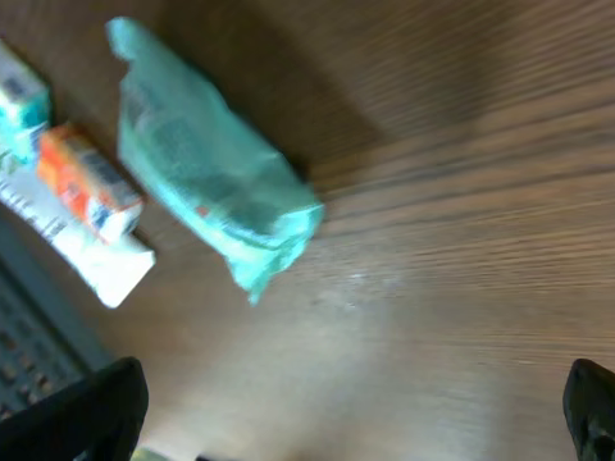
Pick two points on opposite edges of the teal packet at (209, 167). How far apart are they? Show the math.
Real span: about 10.8 cm
Edge pixels: (125, 77), (295, 259)
Apparent span = sqrt((295 - 125)^2 + (259 - 77)^2) = 249 px
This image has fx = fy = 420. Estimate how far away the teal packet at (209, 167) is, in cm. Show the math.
Distance from the camera = focal length * real span / apparent span = 420 * 10.8 / 249 = 18.2 cm
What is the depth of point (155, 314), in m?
0.40
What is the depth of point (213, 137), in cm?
17.8
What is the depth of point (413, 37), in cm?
13.8
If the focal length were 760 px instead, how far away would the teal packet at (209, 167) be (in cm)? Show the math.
Distance from the camera = focal length * real span / apparent span = 760 * 10.8 / 249 = 33.0 cm
